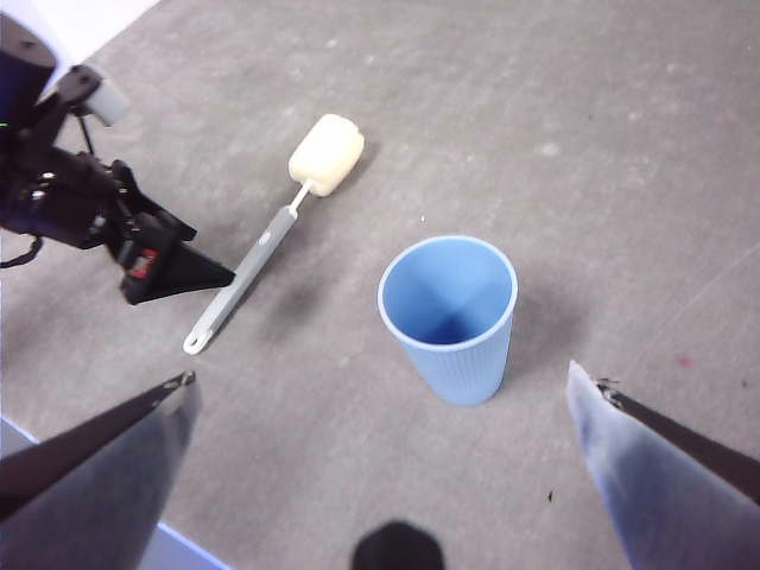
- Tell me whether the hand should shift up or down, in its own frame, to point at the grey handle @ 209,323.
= down
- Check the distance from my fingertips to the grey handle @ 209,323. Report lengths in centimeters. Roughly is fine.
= 36
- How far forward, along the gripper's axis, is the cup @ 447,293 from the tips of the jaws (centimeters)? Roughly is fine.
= 22
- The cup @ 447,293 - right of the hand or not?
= Yep
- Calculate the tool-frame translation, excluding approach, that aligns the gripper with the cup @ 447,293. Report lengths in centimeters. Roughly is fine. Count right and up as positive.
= [4, -7]
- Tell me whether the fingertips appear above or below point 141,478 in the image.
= Above
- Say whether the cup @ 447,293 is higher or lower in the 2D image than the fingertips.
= Higher
